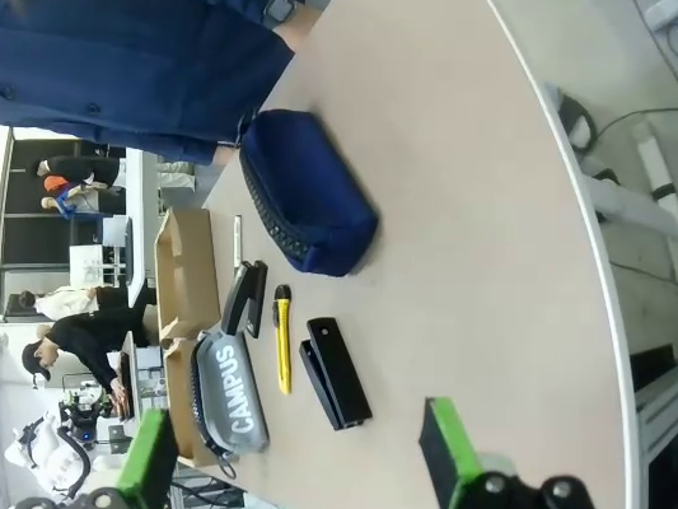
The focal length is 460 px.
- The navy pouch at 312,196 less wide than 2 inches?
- No.
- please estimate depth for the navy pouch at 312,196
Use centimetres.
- 44.0 centimetres.
